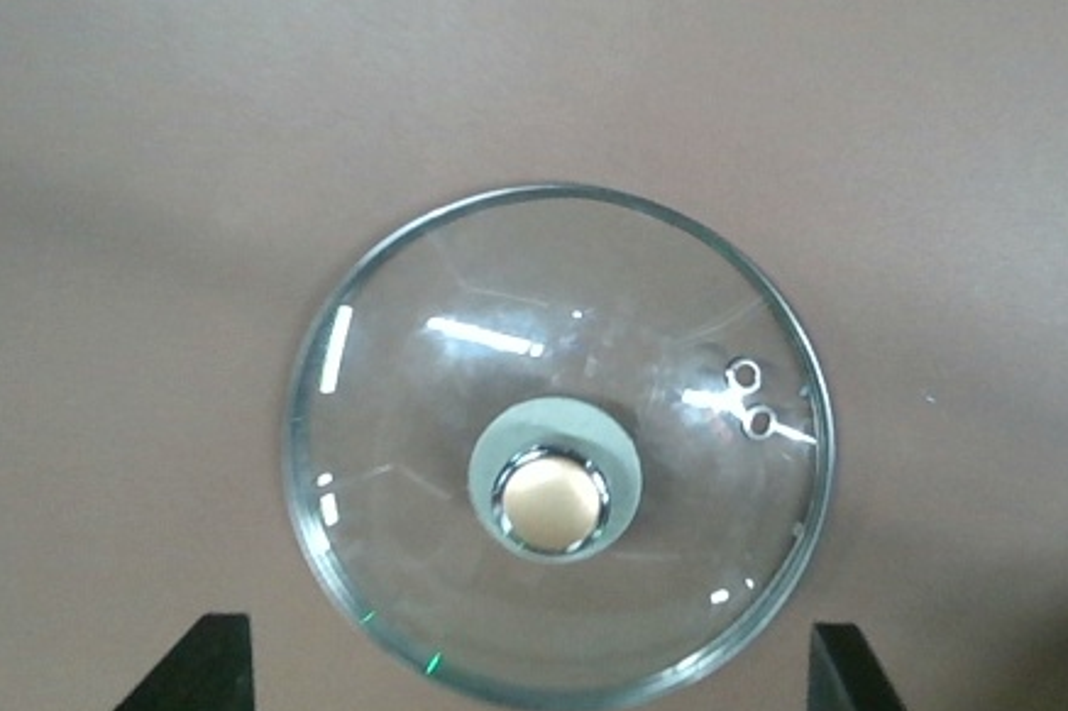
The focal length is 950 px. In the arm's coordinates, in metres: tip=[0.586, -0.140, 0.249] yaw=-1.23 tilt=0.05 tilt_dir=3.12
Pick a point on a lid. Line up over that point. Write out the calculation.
Lid: pixel (560, 433)
Going straight down, the gripper lands at: (579, 379)
Error right in the image ≈ -0.007 m
Error up in the image ≈ -0.013 m
Image right, in the arm's axes = (cos(yaw), sin(yaw)) = (cos(-1.23), sin(-1.23)) = (0.334, -0.942)
Image up, in the arm's axes = (-sin(yaw), cos(yaw)) = (0.942, 0.334)
Move = error right × image right + error up × image up = -0.007 × (0.334, -0.942) + (-0.013) × (0.942, 0.334) = (-0.015, 0.002) m
Target = tip + move = (0.586, -0.140) + (-0.015, 0.002) = (0.571, -0.138) m
Length of the move = √((-0.015)² + 0.002²) = 0.015 m
Lined up to begin with (within 0.02 m)? 0.015 < 0.02, so yes
